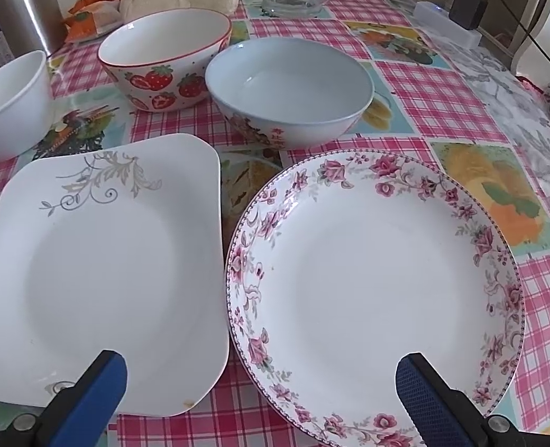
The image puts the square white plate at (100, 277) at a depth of 6.8 inches.
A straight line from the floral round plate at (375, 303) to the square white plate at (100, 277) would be 6.4 inches long.
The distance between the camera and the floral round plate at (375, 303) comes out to 6.9 inches.
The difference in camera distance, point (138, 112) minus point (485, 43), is -6.6 inches.
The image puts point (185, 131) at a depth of 9.7 inches.
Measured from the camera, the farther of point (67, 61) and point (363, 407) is point (67, 61).
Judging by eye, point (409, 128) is 10.4 inches from the camera.
